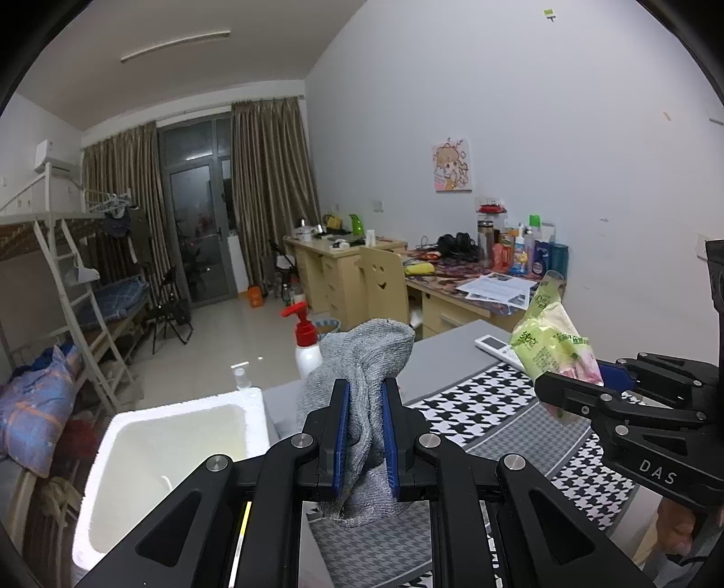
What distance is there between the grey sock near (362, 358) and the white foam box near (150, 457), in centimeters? Roughly 25.3cm.
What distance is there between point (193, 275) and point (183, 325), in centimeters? Roughly 83.5cm.
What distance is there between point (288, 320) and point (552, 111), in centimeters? Roughly 270.8cm.
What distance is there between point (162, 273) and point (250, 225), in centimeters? Roughly 135.9cm.
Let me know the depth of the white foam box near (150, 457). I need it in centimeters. 19.0cm from the camera.
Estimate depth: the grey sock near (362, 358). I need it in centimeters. It's 13.2cm away.
